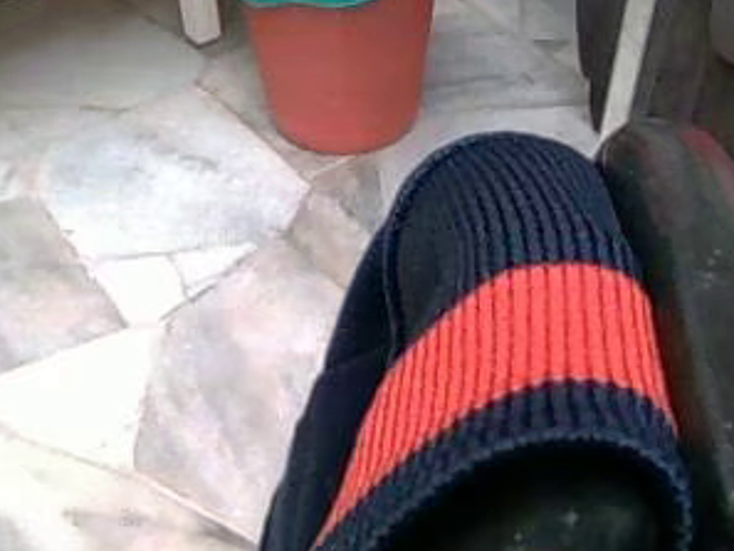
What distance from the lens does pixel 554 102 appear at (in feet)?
4.193

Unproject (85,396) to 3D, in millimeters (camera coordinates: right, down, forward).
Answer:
(-264, 115, 983)

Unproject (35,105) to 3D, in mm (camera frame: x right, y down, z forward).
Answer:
(-406, -212, 1282)

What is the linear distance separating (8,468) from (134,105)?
51.8 centimetres

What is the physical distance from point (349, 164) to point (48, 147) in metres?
0.357

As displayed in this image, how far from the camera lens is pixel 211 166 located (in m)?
1.198

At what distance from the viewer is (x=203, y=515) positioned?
0.894m

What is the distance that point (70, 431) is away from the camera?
95.6cm

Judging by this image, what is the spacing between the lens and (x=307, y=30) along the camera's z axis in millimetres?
1070

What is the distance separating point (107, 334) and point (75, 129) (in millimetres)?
332

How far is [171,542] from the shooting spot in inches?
34.53

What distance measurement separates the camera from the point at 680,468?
0.229 feet

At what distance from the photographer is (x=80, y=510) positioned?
2.957ft

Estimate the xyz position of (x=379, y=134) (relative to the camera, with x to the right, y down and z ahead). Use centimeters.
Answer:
(1.7, -16.9, 119.9)

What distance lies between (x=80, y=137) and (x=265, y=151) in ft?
0.737

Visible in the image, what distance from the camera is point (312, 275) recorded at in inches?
42.51
